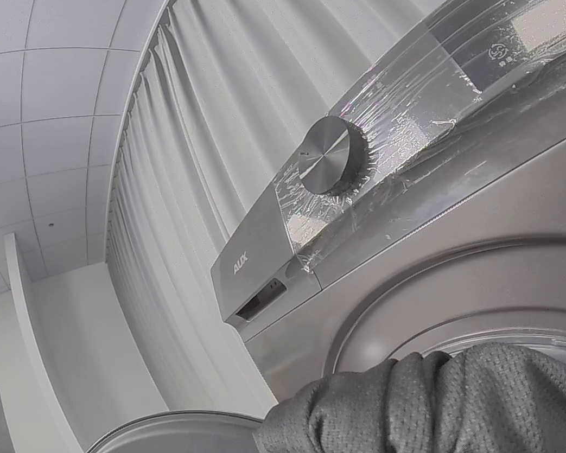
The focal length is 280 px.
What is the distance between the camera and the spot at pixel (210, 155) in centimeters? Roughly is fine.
Maybe 139 cm.
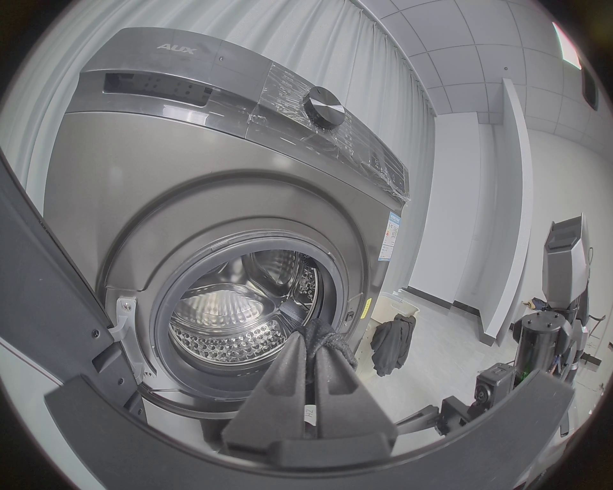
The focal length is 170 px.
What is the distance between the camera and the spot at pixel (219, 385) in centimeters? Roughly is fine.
Maybe 22 cm.
